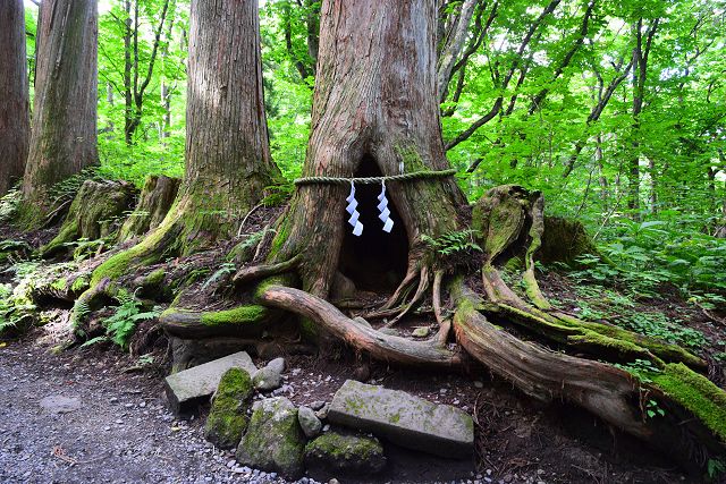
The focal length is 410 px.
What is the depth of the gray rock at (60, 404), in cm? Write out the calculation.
Edges: (39, 405), (81, 402)
True span ≈ 33.5 cm
Apparent span = √((81 − 39)² + (405 − 402)²) = 42 px
Distance = focal length × true span / apparent span = 410 × 33.5 / 42 = 327.0 cm
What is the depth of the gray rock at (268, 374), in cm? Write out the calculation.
Edges: (253, 386), (285, 363)
True span ≈ 29.1 cm
Apparent span = √((285 − 253)² + (386 − 363)²) = 39 px
Distance = focal length × true span / apparent span = 410 × 29.1 / 39 = 305.9 cm
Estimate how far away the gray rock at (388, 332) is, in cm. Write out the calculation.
Edges: (377, 329), (399, 332)
True span ≈ 17.6 cm
Apparent span = √((399 − 377)² + (332 − 329)²) = 22 px
Distance = focal length × true span / apparent span = 410 × 17.6 / 22 = 328.0 cm
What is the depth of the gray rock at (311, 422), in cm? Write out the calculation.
Edges: (301, 405), (316, 436)
True span ≈ 21.2 cm
Apparent span = √((316 − 301)² + (436 − 405)²) = 34 px
Distance = focal length × true span / apparent span = 410 × 21.2 / 34 = 255.6 cm
